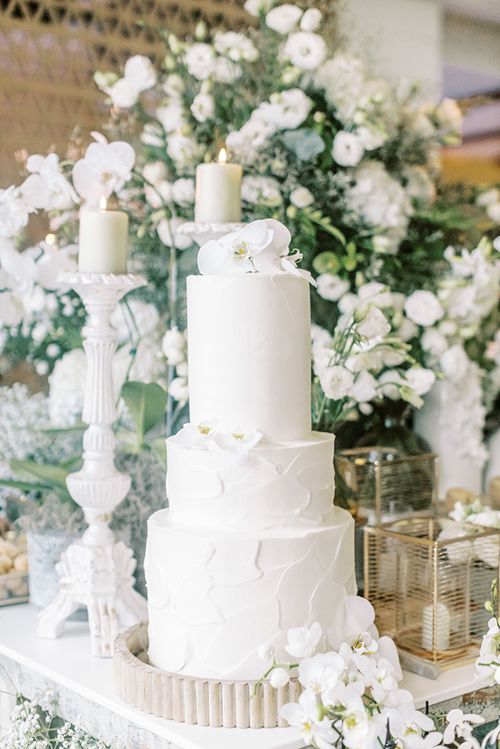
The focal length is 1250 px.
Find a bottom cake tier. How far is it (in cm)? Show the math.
Position in the image: (242, 591)
Endpoints: (149, 615), (353, 562)
Apparent span = √((353 − 149)² + (615 − 562)²) = 211 px
Actual span ≈ 24.3 cm
Depth = focal length × actual span ÷ apparent span = 1250 × 24.3 ÷ 211 = 144.0 cm
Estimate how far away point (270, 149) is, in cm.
203.7
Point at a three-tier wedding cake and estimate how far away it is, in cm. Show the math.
Position in the image: (247, 488)
Endpoints: (235, 677), (256, 273)
Apparent span = √((256 − 235)² + (677 − 273)²) = 405 px
Actual span ≈ 47.2 cm
Depth = focal length × actual span ÷ apparent span = 1250 × 47.2 ÷ 405 = 145.7 cm
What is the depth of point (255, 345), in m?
1.454
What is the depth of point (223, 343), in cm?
145.9
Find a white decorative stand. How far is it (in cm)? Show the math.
Position in the image: (97, 485)
Endpoints: (94, 653), (103, 276)
Apparent span = √((103 − 94)² + (653 − 276)²) = 377 px
Actual span ≈ 51.2 cm
Depth = focal length × actual span ÷ apparent span = 1250 × 51.2 ÷ 377 = 169.8 cm
